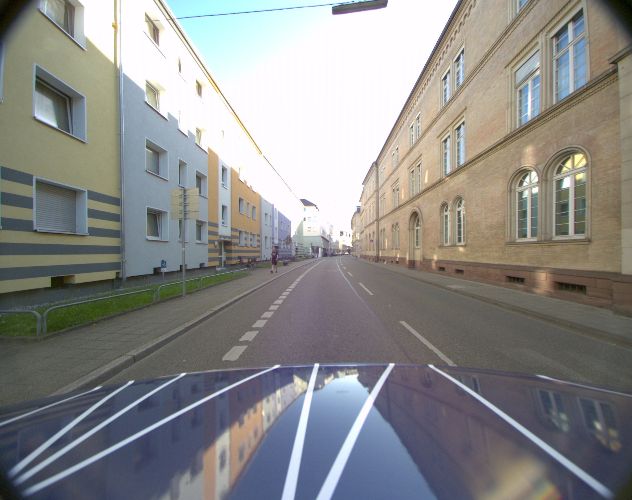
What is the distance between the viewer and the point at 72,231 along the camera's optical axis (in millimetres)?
6565

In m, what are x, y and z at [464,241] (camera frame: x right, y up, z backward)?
(7.92, 0.59, -11.95)

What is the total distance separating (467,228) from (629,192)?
639 centimetres

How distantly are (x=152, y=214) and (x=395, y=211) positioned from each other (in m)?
20.6

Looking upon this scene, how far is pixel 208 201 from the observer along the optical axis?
1357cm

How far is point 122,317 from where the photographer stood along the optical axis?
208 inches

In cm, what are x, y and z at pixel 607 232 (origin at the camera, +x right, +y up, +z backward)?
(733, 52, -560)

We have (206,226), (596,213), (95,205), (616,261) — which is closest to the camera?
(616,261)

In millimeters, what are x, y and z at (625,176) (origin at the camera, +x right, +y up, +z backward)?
(6870, 1681, -4941)

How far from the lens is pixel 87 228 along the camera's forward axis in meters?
6.72

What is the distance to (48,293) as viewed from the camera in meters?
5.83

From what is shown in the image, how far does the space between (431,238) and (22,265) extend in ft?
58.7

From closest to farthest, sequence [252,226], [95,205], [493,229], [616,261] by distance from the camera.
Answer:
[616,261] < [95,205] < [493,229] < [252,226]

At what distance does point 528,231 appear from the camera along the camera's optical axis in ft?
26.2

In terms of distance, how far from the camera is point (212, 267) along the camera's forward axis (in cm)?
1404

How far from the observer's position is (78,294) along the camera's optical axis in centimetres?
660

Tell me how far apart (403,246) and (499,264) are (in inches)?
466

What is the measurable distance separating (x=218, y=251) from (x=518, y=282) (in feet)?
51.4

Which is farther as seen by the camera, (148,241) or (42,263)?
(148,241)

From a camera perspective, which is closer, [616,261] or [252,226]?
[616,261]

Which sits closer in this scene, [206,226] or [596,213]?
[596,213]

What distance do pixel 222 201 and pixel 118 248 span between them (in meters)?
8.47

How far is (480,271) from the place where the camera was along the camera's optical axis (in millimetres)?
10192
